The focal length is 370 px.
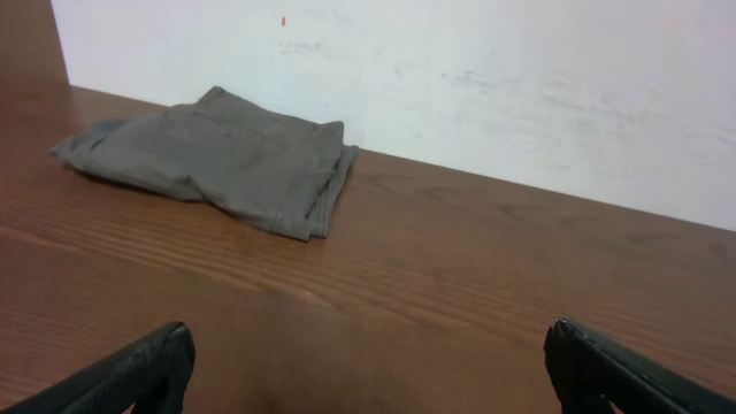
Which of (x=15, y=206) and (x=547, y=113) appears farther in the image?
(x=547, y=113)

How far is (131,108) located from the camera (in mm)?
576

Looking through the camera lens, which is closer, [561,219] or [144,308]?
[144,308]

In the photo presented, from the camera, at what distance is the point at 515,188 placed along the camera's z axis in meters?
0.60

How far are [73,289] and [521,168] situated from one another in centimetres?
57.3

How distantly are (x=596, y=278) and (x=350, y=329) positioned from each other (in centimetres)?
30.3

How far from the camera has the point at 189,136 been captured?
42.9 centimetres

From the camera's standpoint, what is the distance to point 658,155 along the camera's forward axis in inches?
21.91

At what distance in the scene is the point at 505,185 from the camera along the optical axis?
1.943 ft

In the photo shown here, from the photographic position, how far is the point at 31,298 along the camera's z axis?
27.0 cm

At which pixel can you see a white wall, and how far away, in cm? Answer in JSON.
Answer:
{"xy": [482, 79], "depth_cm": 52.6}

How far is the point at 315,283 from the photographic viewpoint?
33.7 centimetres

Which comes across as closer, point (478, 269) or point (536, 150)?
point (478, 269)

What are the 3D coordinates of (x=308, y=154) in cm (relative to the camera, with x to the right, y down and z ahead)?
(-7.8, -6.6, 46.4)

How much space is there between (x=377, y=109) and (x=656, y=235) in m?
0.46

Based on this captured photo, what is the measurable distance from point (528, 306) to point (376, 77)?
0.36 meters

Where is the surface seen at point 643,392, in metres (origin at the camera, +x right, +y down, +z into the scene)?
(0.046, 0.031, 0.062)

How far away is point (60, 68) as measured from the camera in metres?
0.59
